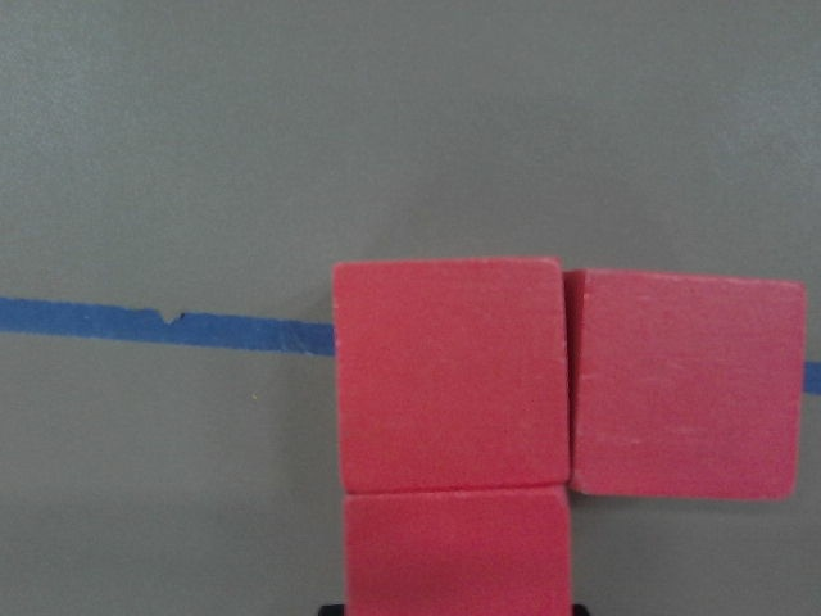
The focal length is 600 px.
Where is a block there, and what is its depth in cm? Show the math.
Position in the image: (456, 553)
Edge pixels: (345, 550), (570, 550)
Size in the image = 570 - 345 = 225 px
Real size: about 5.0 cm
Depth = focal length * real size / size in the image = 600 * 5.0 / 225 = 13.3 cm
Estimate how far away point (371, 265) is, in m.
0.129
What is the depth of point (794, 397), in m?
0.134
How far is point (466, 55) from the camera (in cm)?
17.8
